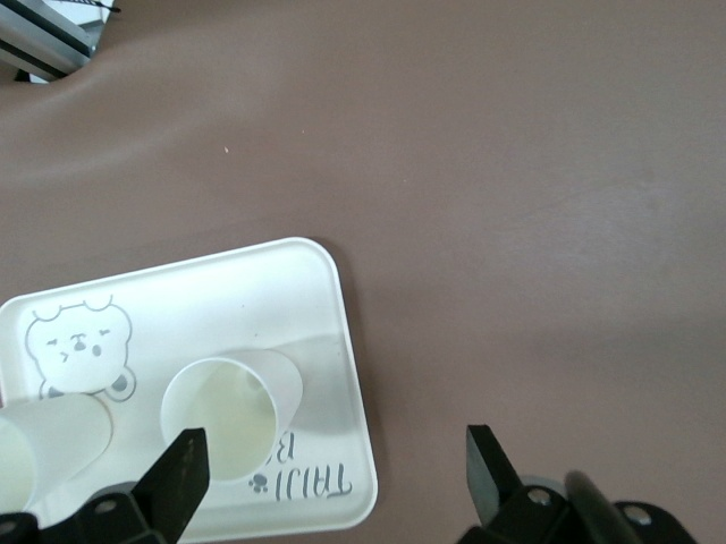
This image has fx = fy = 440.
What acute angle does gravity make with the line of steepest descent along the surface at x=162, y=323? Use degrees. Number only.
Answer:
89
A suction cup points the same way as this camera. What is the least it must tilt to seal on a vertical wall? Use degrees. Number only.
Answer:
80
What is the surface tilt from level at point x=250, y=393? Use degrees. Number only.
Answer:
2
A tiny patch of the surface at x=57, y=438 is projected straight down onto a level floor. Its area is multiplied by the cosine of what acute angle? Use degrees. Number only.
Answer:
78
